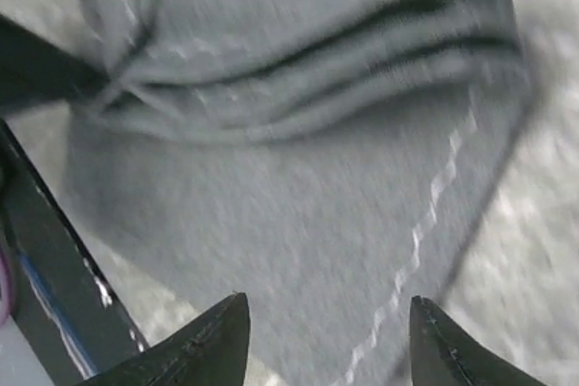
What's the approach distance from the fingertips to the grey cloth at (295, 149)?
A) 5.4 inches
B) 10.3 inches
A
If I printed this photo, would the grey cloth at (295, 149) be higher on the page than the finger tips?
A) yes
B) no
A
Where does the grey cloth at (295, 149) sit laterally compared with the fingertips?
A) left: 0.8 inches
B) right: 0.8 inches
A
